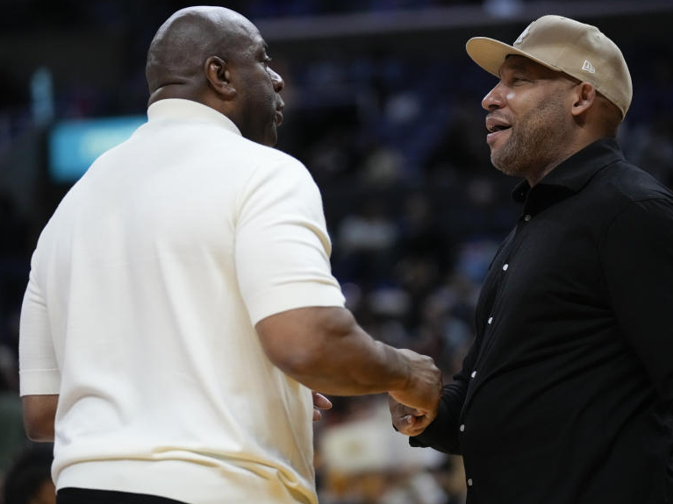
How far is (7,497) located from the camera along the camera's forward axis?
24.7 feet

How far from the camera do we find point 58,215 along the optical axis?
4.79 metres

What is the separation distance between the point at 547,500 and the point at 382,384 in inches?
23.1

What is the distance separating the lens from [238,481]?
13.8 ft

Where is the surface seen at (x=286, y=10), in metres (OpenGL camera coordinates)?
(-0.80, 3.87, -36.28)

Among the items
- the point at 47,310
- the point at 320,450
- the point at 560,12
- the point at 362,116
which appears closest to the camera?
the point at 47,310

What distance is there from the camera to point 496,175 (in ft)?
76.8

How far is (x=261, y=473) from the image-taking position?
4.26 m

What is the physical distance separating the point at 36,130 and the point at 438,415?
2462 centimetres

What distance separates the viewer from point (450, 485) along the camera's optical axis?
11.5 metres

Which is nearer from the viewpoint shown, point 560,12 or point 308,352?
point 308,352

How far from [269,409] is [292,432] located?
0.11 metres

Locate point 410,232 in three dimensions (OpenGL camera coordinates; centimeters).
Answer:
(70, 18, -2160)

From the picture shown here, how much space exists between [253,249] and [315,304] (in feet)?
0.52

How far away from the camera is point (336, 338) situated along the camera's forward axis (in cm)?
421

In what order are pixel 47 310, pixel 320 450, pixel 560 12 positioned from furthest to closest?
pixel 560 12 → pixel 320 450 → pixel 47 310

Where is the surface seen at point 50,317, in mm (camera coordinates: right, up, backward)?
(-599, -138, -4767)

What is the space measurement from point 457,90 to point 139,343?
87.6 ft

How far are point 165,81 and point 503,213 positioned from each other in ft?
57.7

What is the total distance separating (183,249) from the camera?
4323 mm

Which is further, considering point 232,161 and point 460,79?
point 460,79

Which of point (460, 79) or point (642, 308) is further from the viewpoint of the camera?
point (460, 79)

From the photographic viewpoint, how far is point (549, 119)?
5.55 meters
